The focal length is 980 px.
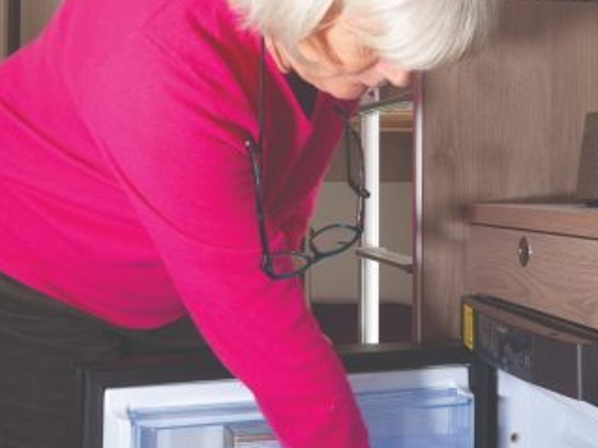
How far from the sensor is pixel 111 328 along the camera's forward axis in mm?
1285

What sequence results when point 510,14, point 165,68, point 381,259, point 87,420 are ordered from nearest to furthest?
1. point 165,68
2. point 87,420
3. point 510,14
4. point 381,259

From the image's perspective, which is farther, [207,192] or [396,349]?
[396,349]

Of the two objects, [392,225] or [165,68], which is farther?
[392,225]

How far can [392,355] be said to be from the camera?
3.98 ft

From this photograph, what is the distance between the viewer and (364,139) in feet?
6.39

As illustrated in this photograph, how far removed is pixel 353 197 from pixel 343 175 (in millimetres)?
124

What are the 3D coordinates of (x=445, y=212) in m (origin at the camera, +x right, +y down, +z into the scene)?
(0.22, -0.02, 1.44)

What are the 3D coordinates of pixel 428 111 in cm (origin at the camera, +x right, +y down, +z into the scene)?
(19, -16, 141)

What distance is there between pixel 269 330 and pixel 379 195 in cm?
101

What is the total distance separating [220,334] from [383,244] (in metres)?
0.98

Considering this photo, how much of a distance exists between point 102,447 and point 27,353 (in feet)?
0.78

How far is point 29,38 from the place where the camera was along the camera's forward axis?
2.01 m

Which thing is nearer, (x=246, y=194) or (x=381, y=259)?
(x=246, y=194)

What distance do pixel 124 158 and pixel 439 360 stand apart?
524 millimetres

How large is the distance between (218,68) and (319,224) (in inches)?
57.0

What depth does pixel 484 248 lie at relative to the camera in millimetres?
1377

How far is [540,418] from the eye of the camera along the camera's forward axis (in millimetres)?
1307

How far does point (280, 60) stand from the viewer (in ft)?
3.24

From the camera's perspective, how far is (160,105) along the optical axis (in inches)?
33.9

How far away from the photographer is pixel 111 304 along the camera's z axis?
1.24 m

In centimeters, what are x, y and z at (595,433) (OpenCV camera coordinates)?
(36, 26, 117)

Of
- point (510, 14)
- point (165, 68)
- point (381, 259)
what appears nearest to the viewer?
point (165, 68)
